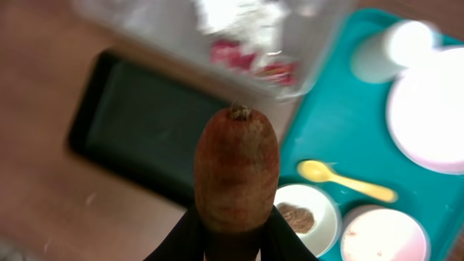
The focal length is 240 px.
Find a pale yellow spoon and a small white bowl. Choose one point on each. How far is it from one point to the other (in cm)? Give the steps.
Pale yellow spoon: at (315, 170), depth ≈ 37.1 cm
Small white bowl: at (303, 196), depth ≈ 37.0 cm
Difference in the image plane ≈ 4.4 cm
Depth difference = 37.1 - 37.0 = 0.1 cm
Distance = sqrt(difference in the image plane^2 + depth difference^2) = sqrt(4.4^2 + 0.1^2) = 4.4 cm
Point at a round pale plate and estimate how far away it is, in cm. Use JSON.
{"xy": [425, 98], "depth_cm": 36.1}
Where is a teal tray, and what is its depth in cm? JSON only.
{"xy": [337, 135], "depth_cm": 38.1}
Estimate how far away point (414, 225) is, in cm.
33.8
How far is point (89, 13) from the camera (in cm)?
40.0
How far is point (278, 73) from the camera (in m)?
0.34
